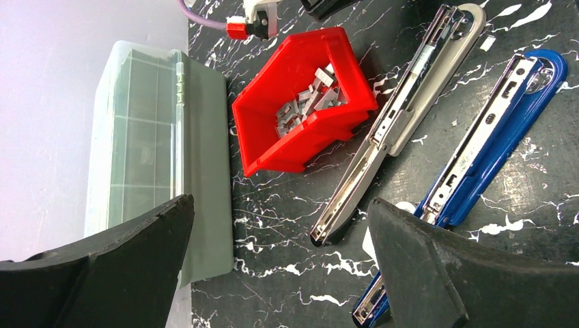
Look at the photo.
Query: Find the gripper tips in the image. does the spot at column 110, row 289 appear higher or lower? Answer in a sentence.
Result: In the image, the spot at column 110, row 289 appears lower than the gripper tips.
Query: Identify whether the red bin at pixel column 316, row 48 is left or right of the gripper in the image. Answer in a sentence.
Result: Relative to the gripper, the red bin at pixel column 316, row 48 is on the right.
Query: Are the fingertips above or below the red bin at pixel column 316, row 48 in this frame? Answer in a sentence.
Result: The fingertips appear below the red bin at pixel column 316, row 48 in the frame.
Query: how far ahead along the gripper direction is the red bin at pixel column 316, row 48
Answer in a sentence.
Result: Along where the gripper points, the separation between its tips and the red bin at pixel column 316, row 48 is 26 cm.
